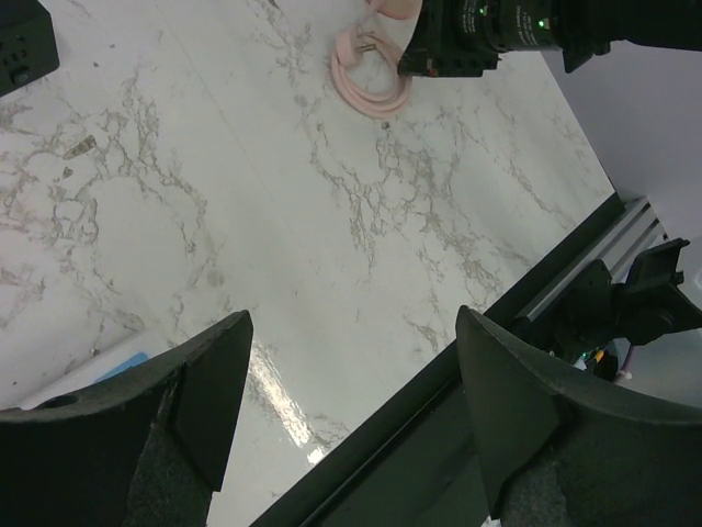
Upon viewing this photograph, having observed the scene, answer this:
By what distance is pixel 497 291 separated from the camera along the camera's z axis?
484 mm

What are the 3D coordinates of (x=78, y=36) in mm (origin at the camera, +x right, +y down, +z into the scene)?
(-214, -175, 327)

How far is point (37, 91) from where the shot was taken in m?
0.305

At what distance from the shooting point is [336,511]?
339mm

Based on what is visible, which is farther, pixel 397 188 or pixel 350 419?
pixel 397 188

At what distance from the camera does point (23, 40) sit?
0.881 ft

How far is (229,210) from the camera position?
0.354 meters

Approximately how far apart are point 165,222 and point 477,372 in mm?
281

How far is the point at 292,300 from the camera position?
14.30 inches

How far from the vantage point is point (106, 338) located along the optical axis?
0.291 meters

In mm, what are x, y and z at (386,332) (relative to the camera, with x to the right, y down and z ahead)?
(27, 62, 402)

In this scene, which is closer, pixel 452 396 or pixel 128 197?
pixel 128 197

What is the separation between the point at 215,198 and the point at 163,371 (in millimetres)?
281

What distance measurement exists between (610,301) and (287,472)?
0.380 meters

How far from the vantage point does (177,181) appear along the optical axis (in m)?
0.339

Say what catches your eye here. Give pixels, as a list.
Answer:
- coiled pink cord [368,86]

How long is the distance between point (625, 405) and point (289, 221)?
333mm

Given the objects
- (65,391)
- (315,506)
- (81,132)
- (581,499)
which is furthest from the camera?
(315,506)
